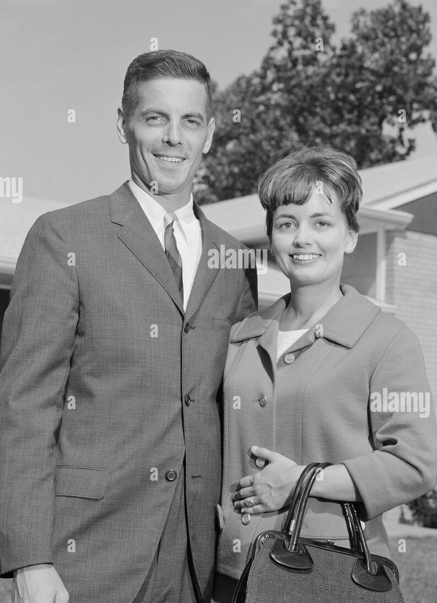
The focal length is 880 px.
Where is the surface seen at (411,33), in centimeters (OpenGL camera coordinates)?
(825, 1148, -3725)

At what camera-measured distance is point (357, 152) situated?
34.7 m

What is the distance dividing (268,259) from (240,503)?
1190 cm

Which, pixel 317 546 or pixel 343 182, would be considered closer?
pixel 317 546

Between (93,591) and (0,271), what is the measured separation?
7935 millimetres

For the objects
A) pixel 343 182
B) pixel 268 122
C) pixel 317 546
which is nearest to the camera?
pixel 317 546

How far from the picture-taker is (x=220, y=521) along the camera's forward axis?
121 inches

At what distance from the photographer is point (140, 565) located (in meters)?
3.00

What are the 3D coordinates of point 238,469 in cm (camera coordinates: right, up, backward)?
(7, -59, -307)

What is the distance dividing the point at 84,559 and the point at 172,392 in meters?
0.63

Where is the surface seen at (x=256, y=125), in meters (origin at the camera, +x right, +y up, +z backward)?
(1.50, 6.93, -34.57)

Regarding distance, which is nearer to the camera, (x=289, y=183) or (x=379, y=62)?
(x=289, y=183)

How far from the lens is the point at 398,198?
14860mm

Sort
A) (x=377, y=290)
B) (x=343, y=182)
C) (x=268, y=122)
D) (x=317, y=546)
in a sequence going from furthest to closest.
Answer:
(x=268, y=122), (x=377, y=290), (x=343, y=182), (x=317, y=546)

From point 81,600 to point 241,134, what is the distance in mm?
31975

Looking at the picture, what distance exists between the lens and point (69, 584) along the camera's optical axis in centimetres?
297

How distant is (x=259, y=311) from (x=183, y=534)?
89 centimetres

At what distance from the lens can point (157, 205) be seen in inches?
135

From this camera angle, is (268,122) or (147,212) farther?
(268,122)

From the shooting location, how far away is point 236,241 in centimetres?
364

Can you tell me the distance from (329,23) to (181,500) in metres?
36.9

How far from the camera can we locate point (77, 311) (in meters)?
3.07

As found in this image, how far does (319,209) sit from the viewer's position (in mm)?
3140
